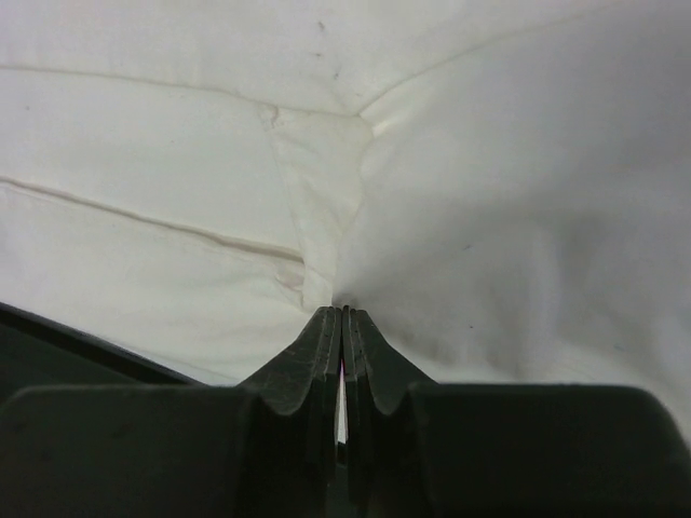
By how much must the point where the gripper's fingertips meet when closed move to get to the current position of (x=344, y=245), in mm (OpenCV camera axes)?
(4, -23, 14)

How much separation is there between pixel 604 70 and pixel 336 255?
10.4 centimetres

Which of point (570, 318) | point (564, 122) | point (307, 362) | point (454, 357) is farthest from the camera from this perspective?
point (454, 357)

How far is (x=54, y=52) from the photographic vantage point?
0.175m

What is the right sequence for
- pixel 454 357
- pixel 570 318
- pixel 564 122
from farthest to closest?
pixel 454 357 → pixel 570 318 → pixel 564 122

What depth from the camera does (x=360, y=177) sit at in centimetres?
15.3

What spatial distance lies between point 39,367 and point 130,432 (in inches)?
13.88

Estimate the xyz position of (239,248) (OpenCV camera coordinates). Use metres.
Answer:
(-0.046, -0.004, 0.190)

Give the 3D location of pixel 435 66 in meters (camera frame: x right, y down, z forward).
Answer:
(0.028, -0.059, 0.129)

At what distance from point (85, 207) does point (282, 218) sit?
111 mm

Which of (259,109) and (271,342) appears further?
(271,342)

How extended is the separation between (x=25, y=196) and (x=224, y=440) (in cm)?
25.6

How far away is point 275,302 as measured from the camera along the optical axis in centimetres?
19.6

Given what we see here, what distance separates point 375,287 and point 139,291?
5.41 inches

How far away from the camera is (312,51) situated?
0.140 m

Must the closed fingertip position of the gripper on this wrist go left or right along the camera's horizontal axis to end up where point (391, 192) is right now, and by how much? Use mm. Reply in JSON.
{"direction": "right", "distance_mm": 20}

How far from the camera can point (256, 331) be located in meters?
0.211

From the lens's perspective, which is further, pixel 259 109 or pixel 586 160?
pixel 259 109

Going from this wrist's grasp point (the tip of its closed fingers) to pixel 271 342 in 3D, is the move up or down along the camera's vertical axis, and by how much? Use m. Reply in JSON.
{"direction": "down", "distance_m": 0.023}

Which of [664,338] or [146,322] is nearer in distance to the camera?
[664,338]

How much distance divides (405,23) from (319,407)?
11.4 centimetres

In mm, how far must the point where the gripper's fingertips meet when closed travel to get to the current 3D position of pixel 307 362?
59

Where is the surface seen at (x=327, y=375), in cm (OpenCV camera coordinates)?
(-0.3, 2.4, 8.8)

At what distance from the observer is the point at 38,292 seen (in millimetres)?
262

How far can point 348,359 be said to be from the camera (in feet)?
0.326

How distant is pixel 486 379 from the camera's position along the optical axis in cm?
16.4

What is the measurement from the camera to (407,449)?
0.038 metres
